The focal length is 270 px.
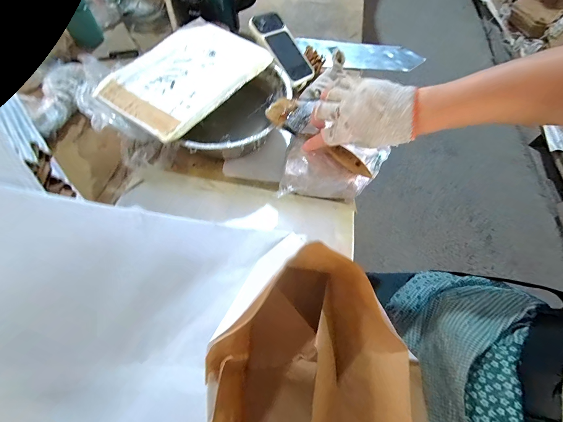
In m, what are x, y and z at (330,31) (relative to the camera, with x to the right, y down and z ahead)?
(0.119, -0.438, 0.657)

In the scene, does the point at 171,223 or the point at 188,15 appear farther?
the point at 188,15

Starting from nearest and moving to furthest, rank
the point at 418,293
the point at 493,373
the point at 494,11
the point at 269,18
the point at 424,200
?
the point at 493,373, the point at 418,293, the point at 269,18, the point at 424,200, the point at 494,11

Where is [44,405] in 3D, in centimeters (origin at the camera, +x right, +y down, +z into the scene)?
(-24.7, 20.3, 28.1)

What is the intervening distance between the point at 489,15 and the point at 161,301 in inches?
99.13

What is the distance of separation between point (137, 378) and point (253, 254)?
19.2 cm

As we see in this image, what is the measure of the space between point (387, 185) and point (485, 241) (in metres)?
0.463

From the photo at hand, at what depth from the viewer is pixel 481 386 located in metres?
0.267

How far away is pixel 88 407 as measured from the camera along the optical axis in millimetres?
288

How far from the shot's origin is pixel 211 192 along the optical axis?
1.452 feet

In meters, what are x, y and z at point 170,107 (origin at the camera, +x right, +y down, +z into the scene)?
(-0.169, -0.158, 0.412)

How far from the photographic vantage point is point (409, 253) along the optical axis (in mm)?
1121

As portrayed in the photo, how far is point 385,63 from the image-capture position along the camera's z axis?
594 millimetres

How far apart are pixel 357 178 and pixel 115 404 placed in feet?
1.341

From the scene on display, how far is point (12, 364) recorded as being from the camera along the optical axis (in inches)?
10.88

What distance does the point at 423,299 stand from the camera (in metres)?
0.401

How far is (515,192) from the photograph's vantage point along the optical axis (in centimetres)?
125.3

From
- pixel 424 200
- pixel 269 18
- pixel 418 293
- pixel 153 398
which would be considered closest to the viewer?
pixel 153 398

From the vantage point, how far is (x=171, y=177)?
0.452m

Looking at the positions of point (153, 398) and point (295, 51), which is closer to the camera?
point (153, 398)

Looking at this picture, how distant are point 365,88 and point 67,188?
0.399 m

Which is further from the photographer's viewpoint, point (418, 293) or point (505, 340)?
point (418, 293)

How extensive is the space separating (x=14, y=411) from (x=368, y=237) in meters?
1.074
